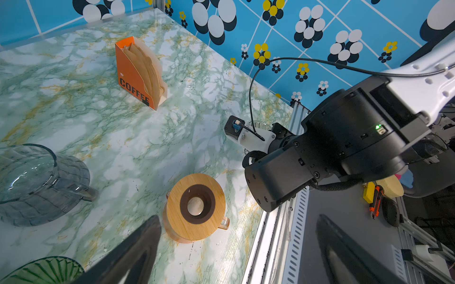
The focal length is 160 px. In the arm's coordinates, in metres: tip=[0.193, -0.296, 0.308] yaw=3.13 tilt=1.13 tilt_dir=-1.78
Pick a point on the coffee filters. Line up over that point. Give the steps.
Coffee filters: pixel (147, 66)
Spot straight below the gripper: (180, 245)
Gap right in the picture ≈ -0.151 m
Gap up in the picture ≈ 0.333 m
Picture right, in the arm's axes = (cos(yaw), sin(yaw)) = (cos(3.13), sin(3.13)) = (-1.000, 0.012)
Picture up, in the arm's axes = (-sin(yaw), cos(yaw)) = (-0.012, -1.000)
Move = gap right * picture right + gap up * picture up = -0.151 * (-1.000, 0.012) + 0.333 * (-0.012, -1.000) = (0.147, -0.335) m
New position = tip + move = (0.193, -0.296) + (0.147, -0.335) = (0.340, -0.631) m
Length of the move = sqrt(0.147^2 + (-0.335)^2) = 0.366 m
Lined up before the move (within 0.02 m)? 0.366 >= 0.02, so no
